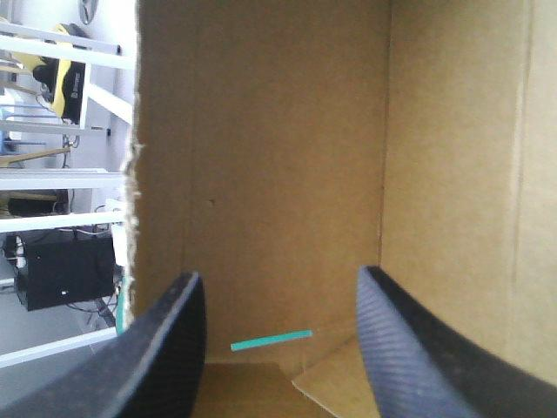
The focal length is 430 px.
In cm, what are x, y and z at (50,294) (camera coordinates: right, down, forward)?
(-110.6, 52.8, 213.9)

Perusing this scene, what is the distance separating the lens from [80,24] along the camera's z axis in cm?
327.3

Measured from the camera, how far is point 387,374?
0.093 meters

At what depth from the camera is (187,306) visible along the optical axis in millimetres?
99

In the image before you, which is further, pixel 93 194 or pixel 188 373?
pixel 93 194

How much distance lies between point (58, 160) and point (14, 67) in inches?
29.57

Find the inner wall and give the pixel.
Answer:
(262, 157)

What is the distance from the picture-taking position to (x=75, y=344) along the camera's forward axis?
2.131 m

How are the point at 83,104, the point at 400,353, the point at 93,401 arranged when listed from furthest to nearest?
the point at 83,104
the point at 400,353
the point at 93,401

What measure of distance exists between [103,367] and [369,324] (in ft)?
0.198

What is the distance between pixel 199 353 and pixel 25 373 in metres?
2.491

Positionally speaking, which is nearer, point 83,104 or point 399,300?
point 399,300

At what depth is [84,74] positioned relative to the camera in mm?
2759

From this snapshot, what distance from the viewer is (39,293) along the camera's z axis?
2105 mm

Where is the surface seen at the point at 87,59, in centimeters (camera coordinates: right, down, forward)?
(-76.9, -52.5, 178.1)

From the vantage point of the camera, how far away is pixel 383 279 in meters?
0.106

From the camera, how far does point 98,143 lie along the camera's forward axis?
289.9cm

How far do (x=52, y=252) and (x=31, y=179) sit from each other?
49.1 centimetres
